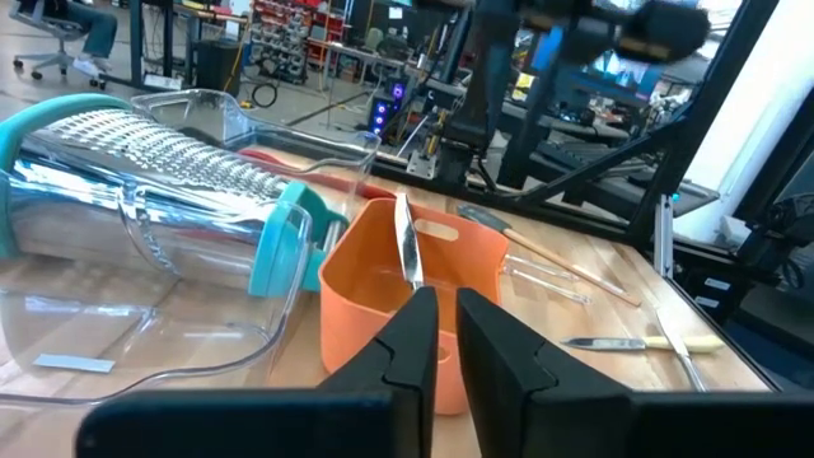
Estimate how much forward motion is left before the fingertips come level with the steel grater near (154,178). 21.3 centimeters
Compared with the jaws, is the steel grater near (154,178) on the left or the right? left
